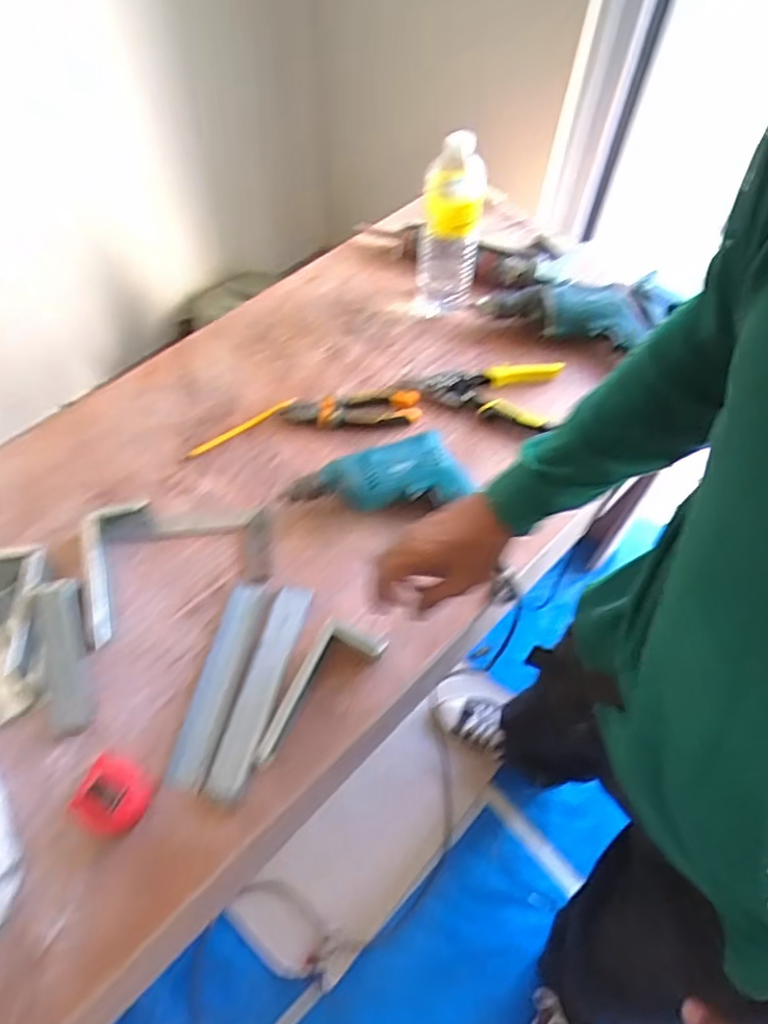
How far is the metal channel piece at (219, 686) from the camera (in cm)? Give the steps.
Edges: (256, 585), (180, 788)
Physical span ≈ 24.2 cm
Span in pixels = sqrt((256 - 180)^2 + (788 - 585)^2) = 217 px
Focal length ≈ 650 px
Depth = focal length * physical span / span in pixels = 650 * 24.2 / 217 = 72.5 cm
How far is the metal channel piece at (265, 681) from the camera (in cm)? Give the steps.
Edges: (299, 587), (220, 801)
Physical span ≈ 24.8 cm
Span in pixels = sqrt((299 - 220)^2 + (801 - 587)^2) = 228 px
Depth = focal length * physical span / span in pixels = 650 * 24.8 / 228 = 70.7 cm
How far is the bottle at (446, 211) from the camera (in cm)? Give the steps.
Edges: (462, 129), (439, 315)
Physical span ≈ 26.3 cm
Span in pixels = sqrt((462 - 439)^2 + (315 - 129)^2) = 187 px
Depth = focal length * physical span / span in pixels = 650 * 26.3 / 187 = 91.4 cm
